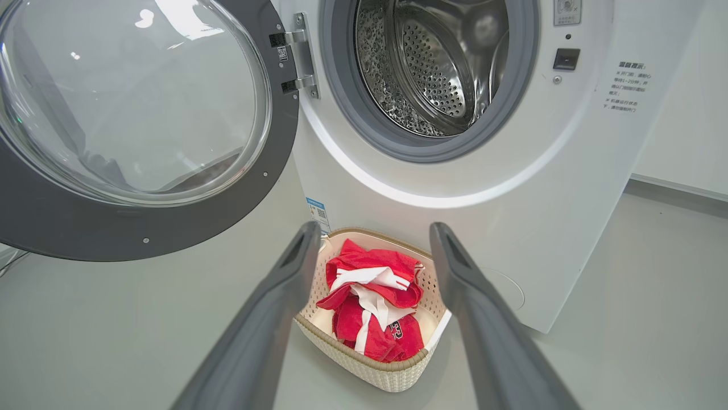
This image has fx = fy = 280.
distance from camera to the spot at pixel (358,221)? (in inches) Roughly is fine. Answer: ~23in
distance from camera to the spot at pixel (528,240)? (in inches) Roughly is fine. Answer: ~15in
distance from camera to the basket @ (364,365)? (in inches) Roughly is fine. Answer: ~14in
